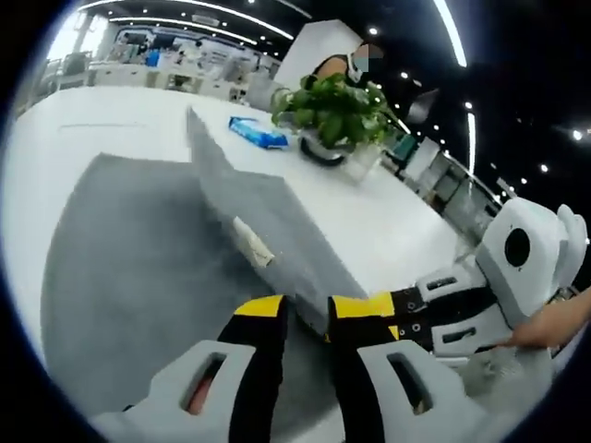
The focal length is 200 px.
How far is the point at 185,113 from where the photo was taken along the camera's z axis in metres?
0.469

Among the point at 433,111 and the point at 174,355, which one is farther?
the point at 433,111

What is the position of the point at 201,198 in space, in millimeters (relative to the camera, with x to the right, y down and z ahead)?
(-128, -21, 224)

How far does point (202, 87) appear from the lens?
73.81 inches

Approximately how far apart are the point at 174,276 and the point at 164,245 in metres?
0.034

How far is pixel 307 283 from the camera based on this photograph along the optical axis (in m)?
0.200

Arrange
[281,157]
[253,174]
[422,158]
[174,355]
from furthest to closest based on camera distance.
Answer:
[422,158]
[281,157]
[253,174]
[174,355]

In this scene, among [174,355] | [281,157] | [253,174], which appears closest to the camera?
[174,355]

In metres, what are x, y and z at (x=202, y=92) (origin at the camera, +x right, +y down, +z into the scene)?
(-1.297, -1.576, 1.921)

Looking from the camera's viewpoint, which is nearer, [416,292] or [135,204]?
[416,292]

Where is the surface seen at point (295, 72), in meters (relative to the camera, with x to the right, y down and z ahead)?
(-0.157, -2.633, 2.929)

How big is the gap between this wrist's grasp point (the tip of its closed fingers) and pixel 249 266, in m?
0.078

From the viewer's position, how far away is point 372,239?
0.374m

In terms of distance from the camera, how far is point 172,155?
26.9 centimetres

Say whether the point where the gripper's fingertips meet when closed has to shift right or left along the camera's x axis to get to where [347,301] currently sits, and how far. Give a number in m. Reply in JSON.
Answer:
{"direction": "right", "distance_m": 0.027}

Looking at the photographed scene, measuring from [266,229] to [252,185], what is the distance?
10.6 cm

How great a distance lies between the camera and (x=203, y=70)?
7.010 feet

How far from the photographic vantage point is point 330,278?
22.8 centimetres

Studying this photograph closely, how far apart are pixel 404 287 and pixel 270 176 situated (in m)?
0.322

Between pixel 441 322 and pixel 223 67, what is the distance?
3769 millimetres

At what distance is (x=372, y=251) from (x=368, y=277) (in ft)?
0.257

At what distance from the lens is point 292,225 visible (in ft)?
0.905

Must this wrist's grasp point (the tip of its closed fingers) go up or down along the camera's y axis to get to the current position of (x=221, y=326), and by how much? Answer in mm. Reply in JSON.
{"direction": "down", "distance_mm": 34}

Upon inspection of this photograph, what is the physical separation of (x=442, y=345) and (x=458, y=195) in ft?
20.434

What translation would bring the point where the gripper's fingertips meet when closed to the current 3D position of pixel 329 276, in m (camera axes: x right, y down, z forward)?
(0.034, 0.024, 0.106)

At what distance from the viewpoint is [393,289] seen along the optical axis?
0.894 ft
